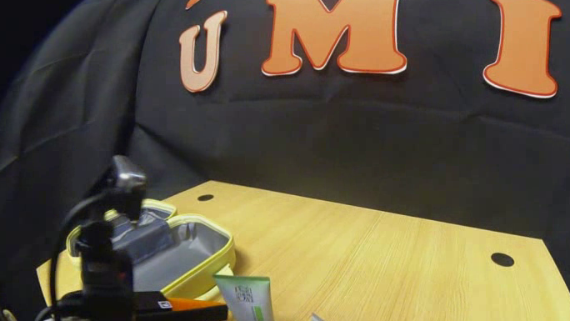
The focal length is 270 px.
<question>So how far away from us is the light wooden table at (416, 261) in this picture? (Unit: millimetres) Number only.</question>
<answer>424</answer>
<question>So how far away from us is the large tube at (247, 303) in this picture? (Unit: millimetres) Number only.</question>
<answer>239</answer>
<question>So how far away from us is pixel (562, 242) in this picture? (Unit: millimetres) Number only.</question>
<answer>355</answer>
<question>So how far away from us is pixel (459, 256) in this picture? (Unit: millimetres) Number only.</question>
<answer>413</answer>
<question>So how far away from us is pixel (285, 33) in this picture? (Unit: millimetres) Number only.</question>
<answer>627</answer>
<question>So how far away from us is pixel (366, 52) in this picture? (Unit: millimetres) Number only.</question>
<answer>529</answer>
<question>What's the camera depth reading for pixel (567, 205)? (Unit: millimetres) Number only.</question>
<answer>343</answer>
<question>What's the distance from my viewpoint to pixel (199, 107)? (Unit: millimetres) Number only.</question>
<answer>887</answer>
